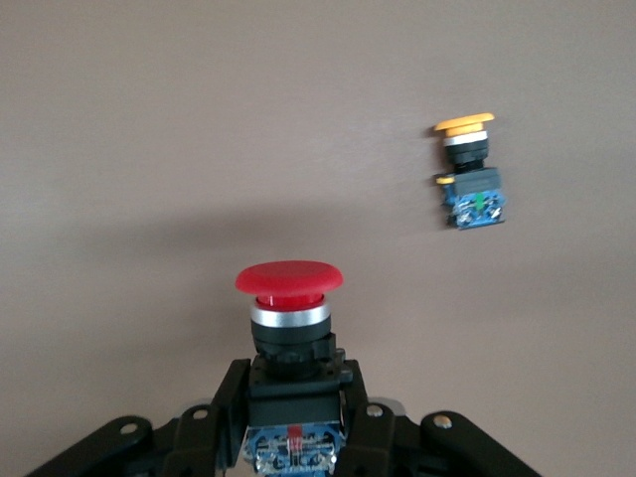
Tip to tip, the red button measures about 0.04 meters.
The camera is separated from the red button by 0.13 meters.
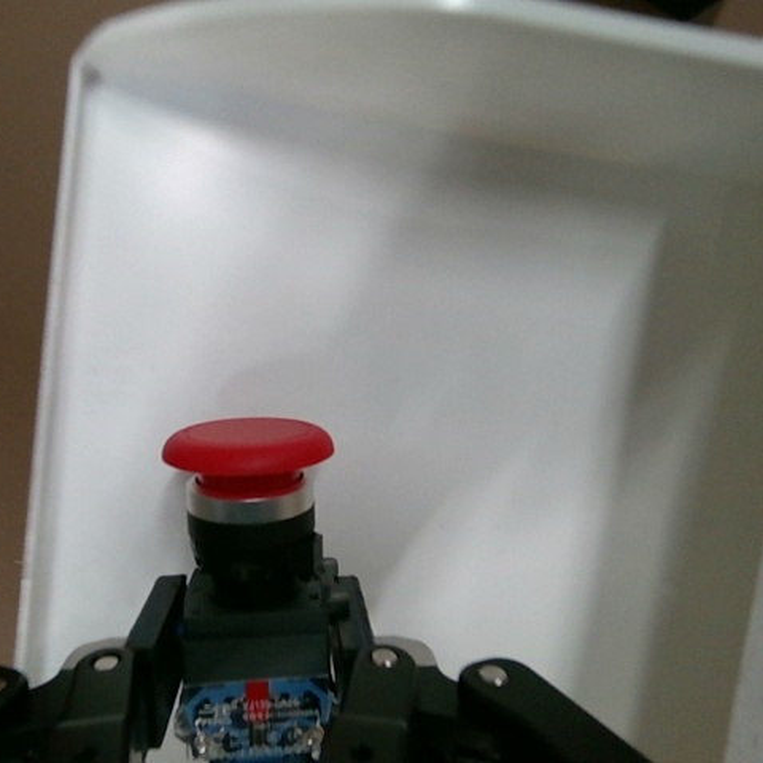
Tip to tip, the small red mushroom-capped push button at (242, 460) measures about 0.03 meters.
The camera is separated from the small red mushroom-capped push button at (242, 460) by 0.13 meters.
